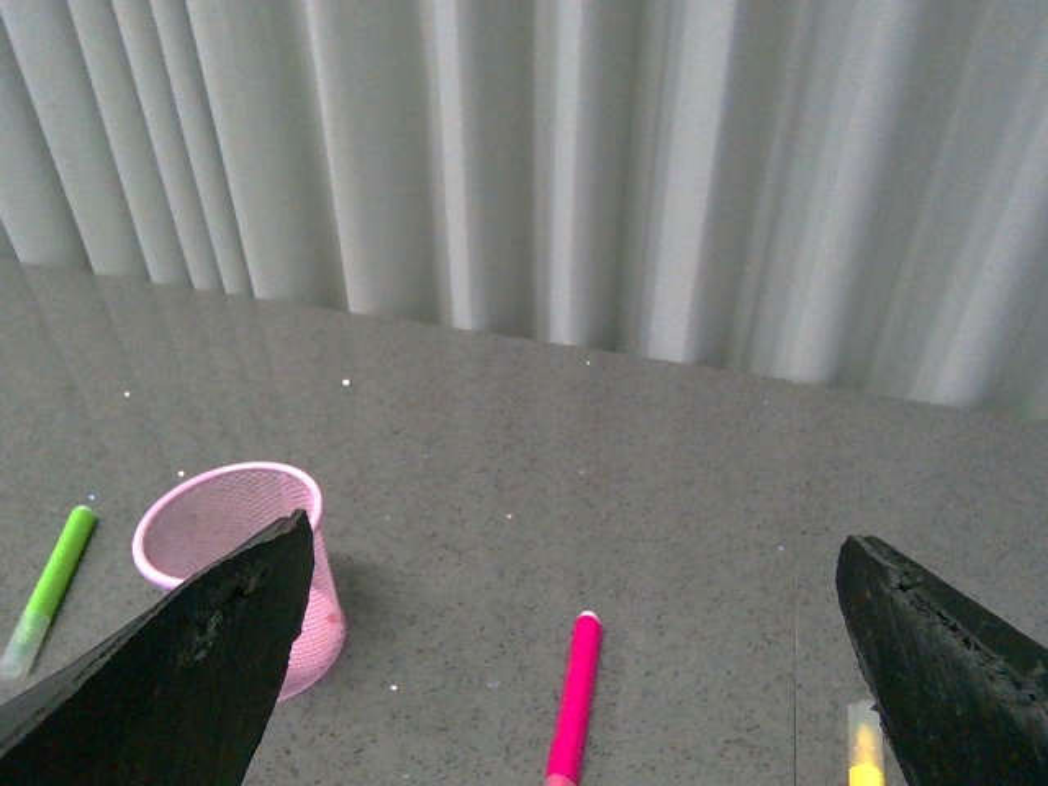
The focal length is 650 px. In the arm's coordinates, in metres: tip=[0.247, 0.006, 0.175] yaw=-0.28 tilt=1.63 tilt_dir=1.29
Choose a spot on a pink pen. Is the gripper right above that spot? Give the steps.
Pink pen: at (569, 737)
Going straight down, the gripper lands: below the image
Offset right in the image ≈ 0.007 m
Offset up in the image ≈ 0.132 m
Image right, in the arm's axes = (cos(yaw), sin(yaw)) = (cos(-0.28), sin(-0.28)) = (0.961, -0.276)
Image up, in the arm's axes = (-sin(yaw), cos(yaw)) = (0.276, 0.961)
Move = offset right · image right + offset up · image up = 0.007 · (0.961, -0.276) + 0.132 · (0.276, 0.961) = (0.043, 0.125) m
New position = tip + move = (0.247, 0.006) + (0.043, 0.125) = (0.290, 0.131) m
Distance to move = √(0.043² + 0.125²) = 0.132 m
Lined up (within 0.02 m)? 0.132 ≥ 0.02, so no
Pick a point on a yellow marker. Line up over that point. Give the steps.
Yellow marker: at (860, 716)
Going straight down, the gripper lands: below the image
Offset right in the image ≈ 0.158 m
Offset up in the image ≈ 0.148 m
Image right, in the arm's axes = (cos(yaw), sin(yaw)) = (cos(-0.28), sin(-0.28)) = (0.961, -0.276)
Image up, in the arm's axes = (-sin(yaw), cos(yaw)) = (0.276, 0.961)
Move = offset right · image right + offset up · image up = 0.158 · (0.961, -0.276) + 0.148 · (0.276, 0.961) = (0.193, 0.099) m
New position = tip + move = (0.247, 0.006) + (0.193, 0.099) = (0.440, 0.105) m
Distance to move = √(0.193² + 0.099²) = 0.217 m
Lined up to begin with (within 0.02 m)? 0.217 ≥ 0.02, so no
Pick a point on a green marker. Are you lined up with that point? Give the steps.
Green marker: at (56, 577)
Going straight down, the gripper lands: below the image
Offset right in the image ≈ -0.315 m
Offset up in the image ≈ 0.236 m
Image right, in the arm's axes = (cos(yaw), sin(yaw)) = (cos(-0.28), sin(-0.28)) = (0.961, -0.276)
Image up, in the arm's axes = (-sin(yaw), cos(yaw)) = (0.276, 0.961)
Move = offset right · image right + offset up · image up = -0.315 · (0.961, -0.276) + 0.236 · (0.276, 0.961) = (-0.238, 0.314) m
New position = tip + move = (0.247, 0.006) + (-0.238, 0.314) = (0.009, 0.320) m
Distance to move = √((-0.238)² + 0.314²) = 0.394 m
Lined up (within 0.02 m)? 0.394 ≥ 0.02, so no
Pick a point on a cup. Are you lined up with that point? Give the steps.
Cup: at (223, 506)
Going straight down, the gripper lands: below the image
Offset right in the image ≈ -0.181 m
Offset up in the image ≈ 0.215 m
Image right, in the arm's axes = (cos(yaw), sin(yaw)) = (cos(-0.28), sin(-0.28)) = (0.961, -0.276)
Image up, in the arm's axes = (-sin(yaw), cos(yaw)) = (0.276, 0.961)
Move = offset right · image right + offset up · image up = -0.181 · (0.961, -0.276) + 0.215 · (0.276, 0.961) = (-0.115, 0.257) m
New position = tip + move = (0.247, 0.006) + (-0.115, 0.257) = (0.132, 0.263) m
Distance to move = √((-0.115)² + 0.257²) = 0.282 m
Lined up (within 0.02 m)? 0.282 ≥ 0.02, so no
